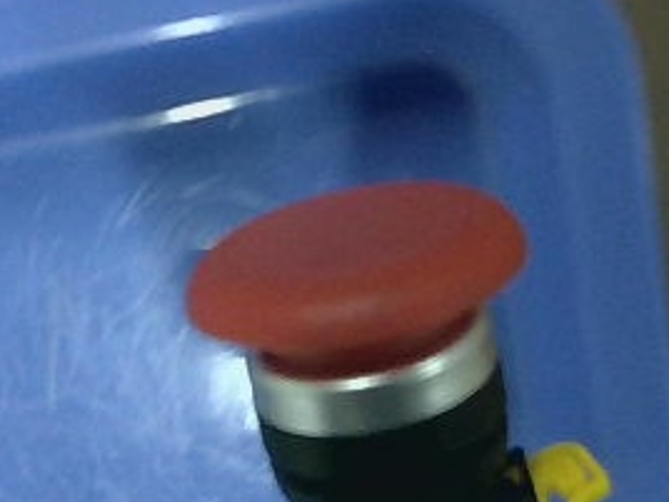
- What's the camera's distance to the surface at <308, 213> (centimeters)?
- That's 14.6 centimeters.
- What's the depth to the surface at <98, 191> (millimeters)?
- That's 234 millimeters.
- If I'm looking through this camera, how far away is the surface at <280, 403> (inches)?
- 5.4 inches or so.
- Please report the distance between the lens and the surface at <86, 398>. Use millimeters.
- The camera is 242 millimeters from the surface at <86, 398>.
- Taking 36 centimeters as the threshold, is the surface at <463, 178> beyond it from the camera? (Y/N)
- N
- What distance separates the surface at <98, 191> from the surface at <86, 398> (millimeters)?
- Approximately 44 millimeters.
